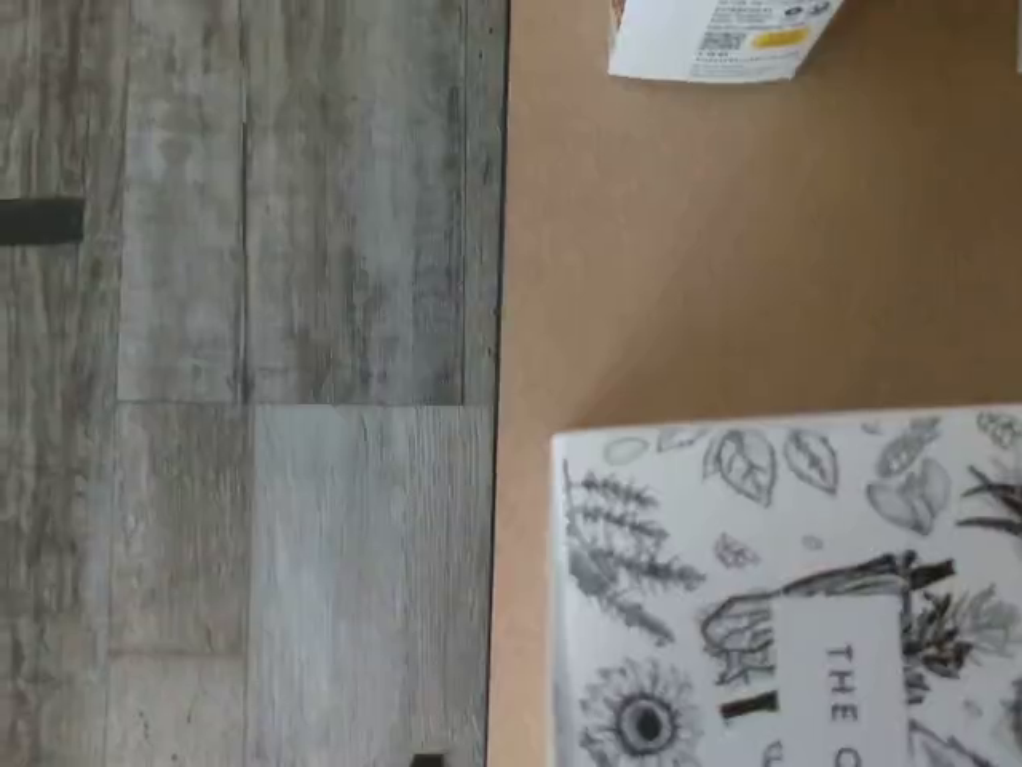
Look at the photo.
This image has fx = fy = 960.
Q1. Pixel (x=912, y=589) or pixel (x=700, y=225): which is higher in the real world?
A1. It's pixel (x=912, y=589).

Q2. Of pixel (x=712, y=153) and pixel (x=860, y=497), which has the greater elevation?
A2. It's pixel (x=860, y=497).

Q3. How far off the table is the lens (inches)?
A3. It's 11.8 in up.

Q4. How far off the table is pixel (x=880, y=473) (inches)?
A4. Its height is 7.3 in.

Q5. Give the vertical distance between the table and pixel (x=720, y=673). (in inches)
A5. Its height is 7.3 in.

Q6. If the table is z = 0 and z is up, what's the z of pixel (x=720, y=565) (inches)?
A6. Its height is 7.2 in.

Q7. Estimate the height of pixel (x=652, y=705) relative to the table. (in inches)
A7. It's 7.2 in up.

